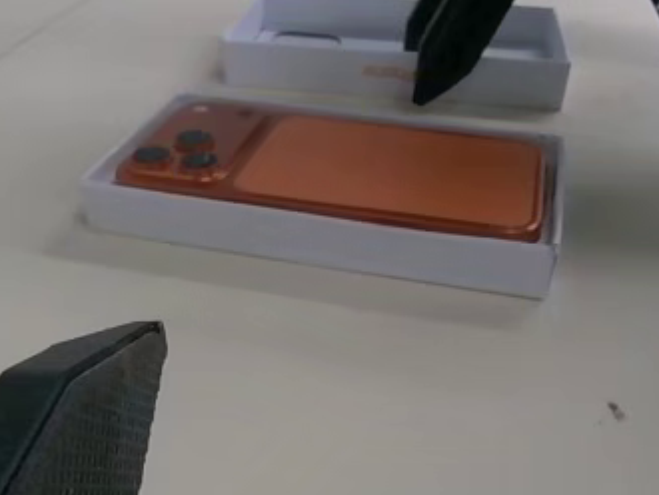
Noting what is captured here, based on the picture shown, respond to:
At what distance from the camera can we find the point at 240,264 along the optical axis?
0.279 meters

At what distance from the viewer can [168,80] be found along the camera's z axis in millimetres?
423

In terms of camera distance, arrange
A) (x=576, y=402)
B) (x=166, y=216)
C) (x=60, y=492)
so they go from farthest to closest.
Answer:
(x=166, y=216) → (x=576, y=402) → (x=60, y=492)

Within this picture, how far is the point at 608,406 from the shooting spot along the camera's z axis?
0.216m

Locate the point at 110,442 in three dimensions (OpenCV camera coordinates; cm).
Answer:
(-2.3, 2.1, 8.4)

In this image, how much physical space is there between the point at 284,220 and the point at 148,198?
50 mm

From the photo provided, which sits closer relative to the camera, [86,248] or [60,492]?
[60,492]

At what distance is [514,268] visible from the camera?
0.849 feet

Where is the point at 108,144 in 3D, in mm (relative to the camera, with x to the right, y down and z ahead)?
(-98, -46, 360)

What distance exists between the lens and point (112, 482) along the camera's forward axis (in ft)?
0.276

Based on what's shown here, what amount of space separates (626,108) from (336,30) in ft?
0.560

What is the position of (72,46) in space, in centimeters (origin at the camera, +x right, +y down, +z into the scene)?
(-14.6, -11.4, 46.3)

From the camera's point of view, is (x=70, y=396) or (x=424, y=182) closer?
(x=70, y=396)

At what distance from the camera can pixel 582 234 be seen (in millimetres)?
297

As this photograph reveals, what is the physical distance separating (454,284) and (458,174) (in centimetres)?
5.0

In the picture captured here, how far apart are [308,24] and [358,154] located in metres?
0.189

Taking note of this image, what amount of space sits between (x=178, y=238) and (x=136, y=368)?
19.9 centimetres

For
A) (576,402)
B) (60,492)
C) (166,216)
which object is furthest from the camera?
(166,216)

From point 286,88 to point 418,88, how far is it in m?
0.076

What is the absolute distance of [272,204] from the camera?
0.280m

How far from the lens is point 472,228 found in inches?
10.41

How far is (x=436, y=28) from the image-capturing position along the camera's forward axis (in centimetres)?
36.2

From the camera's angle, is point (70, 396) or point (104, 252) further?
point (104, 252)
